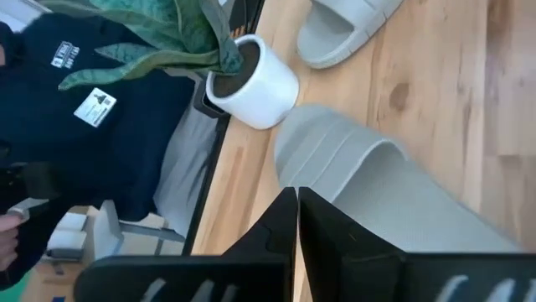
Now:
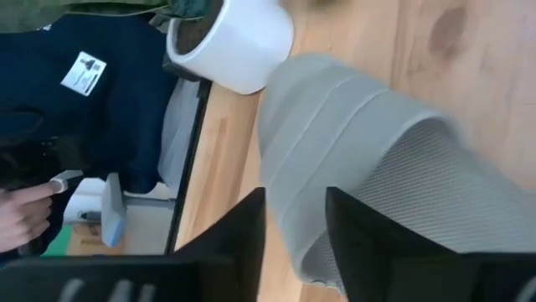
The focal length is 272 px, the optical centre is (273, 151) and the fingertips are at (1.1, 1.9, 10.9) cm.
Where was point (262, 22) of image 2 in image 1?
[279, 80]
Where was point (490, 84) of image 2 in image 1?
[423, 129]
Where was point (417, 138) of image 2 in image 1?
[379, 159]
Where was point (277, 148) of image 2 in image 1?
[291, 168]
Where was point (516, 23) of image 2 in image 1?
[434, 95]
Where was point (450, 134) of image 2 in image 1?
[400, 155]
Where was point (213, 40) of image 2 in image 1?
[247, 90]
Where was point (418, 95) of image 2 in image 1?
[383, 132]
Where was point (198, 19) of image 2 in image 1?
[234, 75]
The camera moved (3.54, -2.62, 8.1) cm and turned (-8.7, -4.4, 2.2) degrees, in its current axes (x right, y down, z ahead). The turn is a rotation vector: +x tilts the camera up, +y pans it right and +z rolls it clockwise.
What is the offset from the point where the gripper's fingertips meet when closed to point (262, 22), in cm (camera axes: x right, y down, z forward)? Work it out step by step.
In image 1: (279, 80)
Lens distortion: small
With the camera's turn undone = (279, 80) rotated by (8.7, 4.4, -2.2) degrees = (297, 33)
Parallax in x = 297 - 262 = 35 px
Pixels from centre = 297 - 273 = 24 px
Depth = (focal length * move right - pixels from centre * move ahead) / parallax = (272 * 3.54 - 24 * 8.1) / 35 = (962.88 - 194.4) / 35 = 768.48 / 35 = 22.0 cm
Right of the camera = (x - centre x) * depth / focal length = (262 - 273) * 22.0 / 272 = -0.9 cm
Down from the camera = (y - centre y) * depth / focal length = (22 - 151) * 22.0 / 272 = -10.4 cm
Offset = (right, down, depth) - fingertips = (-0.9, -10.4, 22.0) - (1.1, 1.9, 10.9) = (-2.0, -12.3, 11.1) cm
If I closed now, would that point be between the fingertips? no
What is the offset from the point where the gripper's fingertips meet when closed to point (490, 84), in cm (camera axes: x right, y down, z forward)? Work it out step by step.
In image 1: (423, 129)
Lens distortion: small
With the camera's turn undone = (423, 129) rotated by (8.7, 4.4, -2.2) degrees = (454, 78)
Parallax in x = 454 - 490 = -36 px
Pixels from centre = 454 - 273 = 181 px
Depth = (focal length * move right - pixels from centre * move ahead) / parallax = (272 * 3.54 - 181 * 8.1) / (-36) = (962.88 - 1466.1) / (-36) = -503.22 / (-36) = 14.0 cm
Right of the camera: about 11.3 cm
Down from the camera: about -3.5 cm
Offset = (right, down, depth) - fingertips = (11.3, -3.5, 14.0) - (1.1, 1.9, 10.9) = (10.2, -5.4, 3.1) cm
If I closed now, would that point be between the fingertips? no
